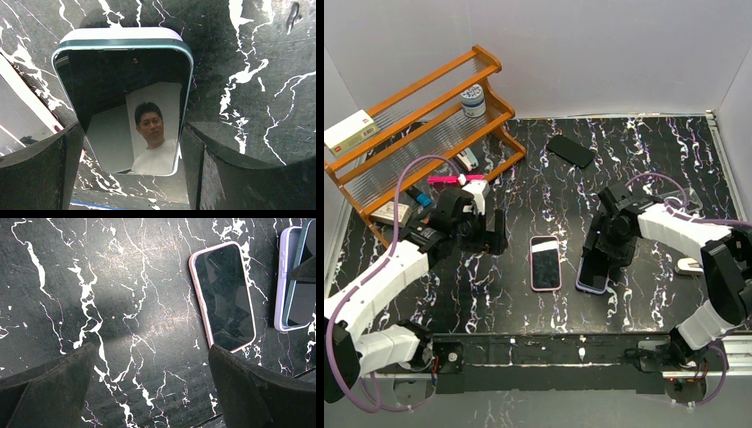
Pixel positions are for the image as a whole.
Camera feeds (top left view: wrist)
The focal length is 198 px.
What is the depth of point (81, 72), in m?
0.110
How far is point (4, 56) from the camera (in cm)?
16.0
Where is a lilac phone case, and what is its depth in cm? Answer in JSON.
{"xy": [122, 33], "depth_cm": 10.4}
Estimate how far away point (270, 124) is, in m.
0.137
